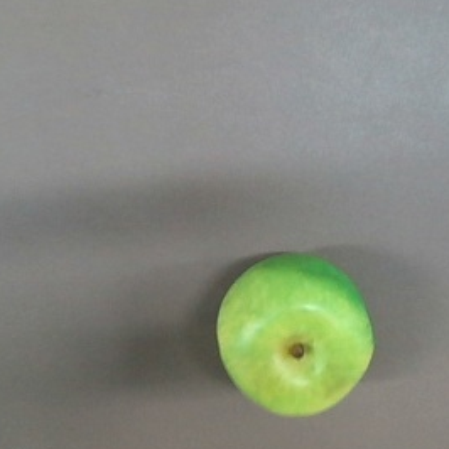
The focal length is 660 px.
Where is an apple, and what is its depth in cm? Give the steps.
Location: (294, 326)
Edge pixels: (238, 278), (350, 390)
Apparent size = √((350 - 238)² + (390 - 278)²) = 158 px
Actual size ≈ 7.9 cm
Distance = focal length × actual size / apparent size = 660 × 7.9 / 158 = 33.0 cm
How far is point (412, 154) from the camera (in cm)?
35.9
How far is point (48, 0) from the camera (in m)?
0.354
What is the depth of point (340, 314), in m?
0.324
